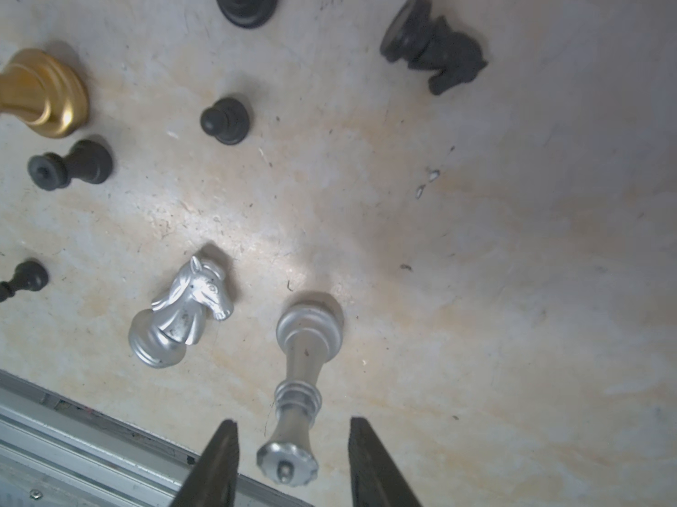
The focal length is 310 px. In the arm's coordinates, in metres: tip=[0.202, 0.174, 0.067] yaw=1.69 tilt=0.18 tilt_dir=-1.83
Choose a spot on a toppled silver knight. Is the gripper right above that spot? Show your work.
Toppled silver knight: at (184, 310)
Going straight down, the gripper lands at: (312, 340)
Error right in the picture ≈ -0.058 m
Error up in the picture ≈ 0.006 m
Picture right, in the arm's axes = (cos(yaw), sin(yaw)) = (cos(1.69), sin(1.69)) = (-0.119, 0.993)
Picture up, in the arm's axes = (-sin(yaw), cos(yaw)) = (-0.993, -0.119)
Move = error right × picture right + error up × picture up = -0.058 × (-0.119, 0.993) + 0.006 × (-0.993, -0.119) = (0.001, -0.058) m
Goal = tip + move = (0.202, 0.174) + (0.001, -0.058) = (0.203, 0.116) m
Length of the move = √(0.001² + (-0.058)²) = 0.058 m
Lined up (within 0.02 m)? 0.058 ≥ 0.02, so no
